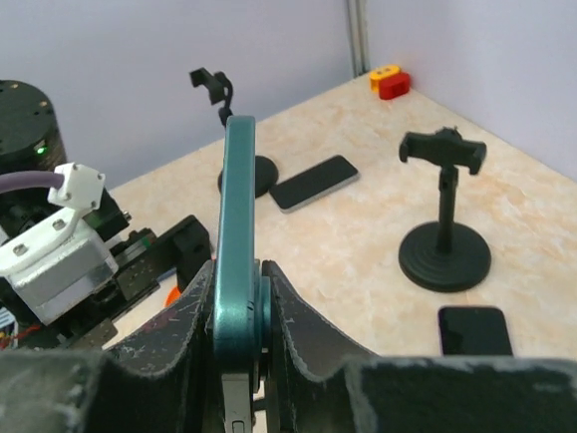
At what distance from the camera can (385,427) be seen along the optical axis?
0.03 metres

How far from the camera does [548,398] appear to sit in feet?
0.11

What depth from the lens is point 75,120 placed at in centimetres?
80.5

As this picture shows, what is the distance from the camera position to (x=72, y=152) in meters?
0.84

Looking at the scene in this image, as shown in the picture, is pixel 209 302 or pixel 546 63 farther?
pixel 546 63

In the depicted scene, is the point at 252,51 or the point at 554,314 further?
the point at 252,51

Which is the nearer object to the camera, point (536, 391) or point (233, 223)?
point (536, 391)

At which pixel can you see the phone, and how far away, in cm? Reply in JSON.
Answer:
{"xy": [236, 198], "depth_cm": 10.8}

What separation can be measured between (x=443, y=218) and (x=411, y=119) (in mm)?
342

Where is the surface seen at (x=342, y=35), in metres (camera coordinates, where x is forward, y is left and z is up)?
(0.959, -0.118, 0.402)

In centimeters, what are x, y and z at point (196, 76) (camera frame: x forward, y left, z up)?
(65.7, 14.3, 21.8)

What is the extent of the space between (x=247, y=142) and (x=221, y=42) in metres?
0.81

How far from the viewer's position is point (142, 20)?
0.76 m

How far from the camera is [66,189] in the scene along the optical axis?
0.18m

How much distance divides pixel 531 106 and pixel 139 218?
663 millimetres

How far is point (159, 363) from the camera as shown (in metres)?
0.07

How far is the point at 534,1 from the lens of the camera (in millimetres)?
569

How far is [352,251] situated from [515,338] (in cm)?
22.4
